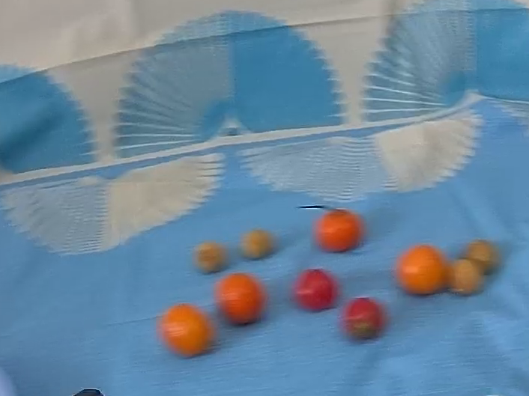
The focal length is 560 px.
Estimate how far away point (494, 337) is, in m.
0.358
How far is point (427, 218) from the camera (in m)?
0.482
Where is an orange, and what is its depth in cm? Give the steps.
Pixel: (185, 326)
Edges: (166, 310), (206, 350)
Size in pixels = sqrt((206 - 166)^2 + (350 - 310)^2) = 57 px
True size: about 4.1 cm
Depth = focal length * true size / size in pixels = 560 * 4.1 / 57 = 40.3 cm
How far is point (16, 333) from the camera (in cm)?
43.9
